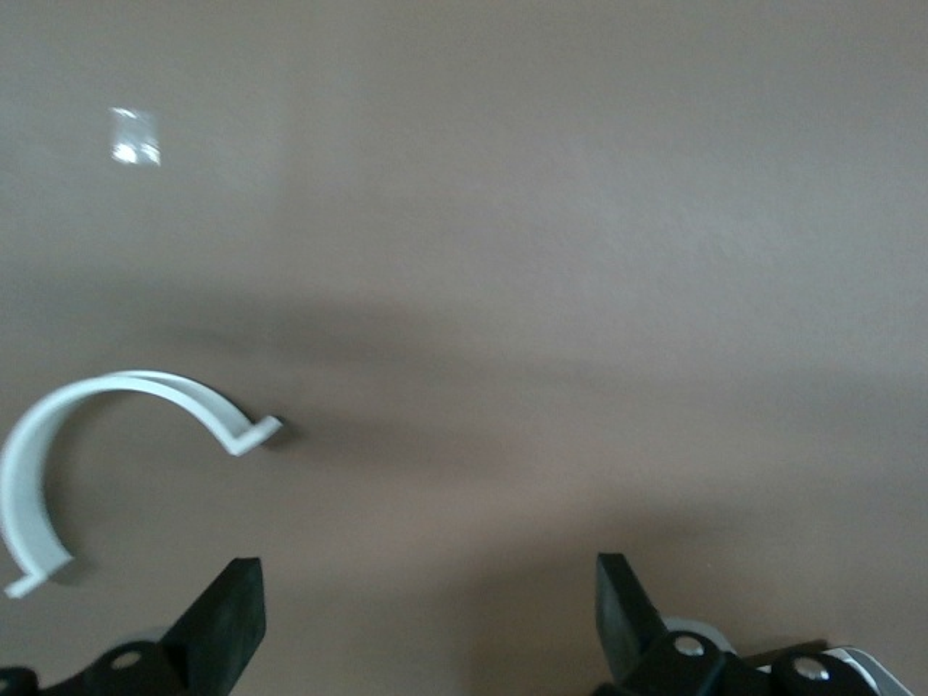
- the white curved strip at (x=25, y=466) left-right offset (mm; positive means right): -269
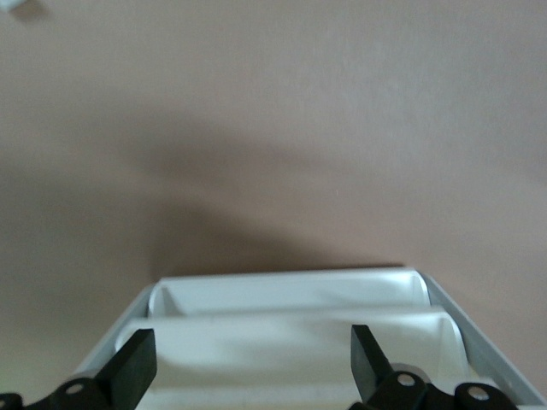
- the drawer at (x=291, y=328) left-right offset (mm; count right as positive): 22
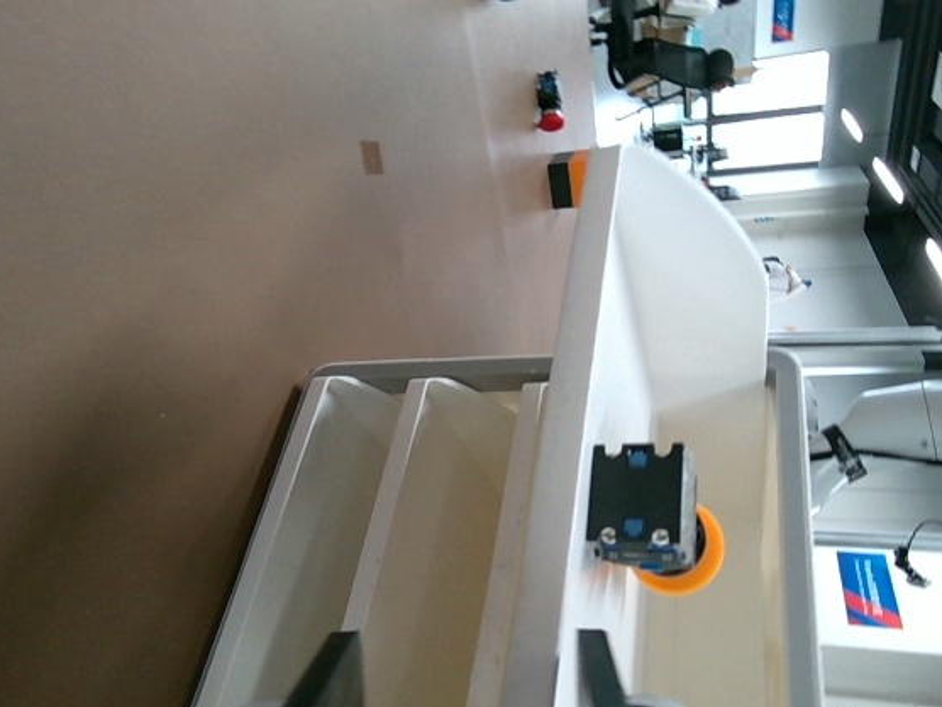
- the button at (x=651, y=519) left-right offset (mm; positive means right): 54
